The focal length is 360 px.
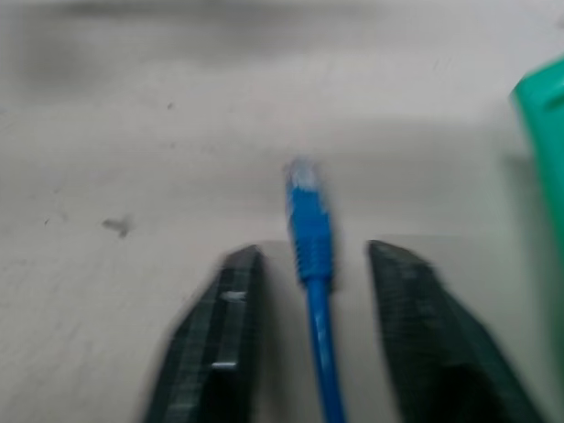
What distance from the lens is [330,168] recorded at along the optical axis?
12.1 cm

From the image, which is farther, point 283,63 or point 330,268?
point 283,63

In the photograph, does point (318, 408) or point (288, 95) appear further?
point (288, 95)

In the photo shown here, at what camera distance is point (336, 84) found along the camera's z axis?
0.473 ft

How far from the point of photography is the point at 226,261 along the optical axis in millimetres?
83

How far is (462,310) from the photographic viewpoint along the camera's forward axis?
2.70 inches

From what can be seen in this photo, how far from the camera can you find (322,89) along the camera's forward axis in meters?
0.14

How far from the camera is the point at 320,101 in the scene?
13.9 centimetres

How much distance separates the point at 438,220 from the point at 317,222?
0.04 m

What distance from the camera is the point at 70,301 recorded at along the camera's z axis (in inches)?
3.69

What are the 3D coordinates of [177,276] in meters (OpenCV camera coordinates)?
(-0.029, 0.018, 0.099)

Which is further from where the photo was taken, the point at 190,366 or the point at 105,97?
the point at 105,97

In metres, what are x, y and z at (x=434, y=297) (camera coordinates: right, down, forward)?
(0.030, 0.017, 0.071)

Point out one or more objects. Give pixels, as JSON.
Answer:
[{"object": "blue cable", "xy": [312, 247]}]

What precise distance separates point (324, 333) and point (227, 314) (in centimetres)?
2.9

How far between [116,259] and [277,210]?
0.160ft

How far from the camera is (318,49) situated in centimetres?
15.5

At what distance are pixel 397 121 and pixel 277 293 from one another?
8.0cm
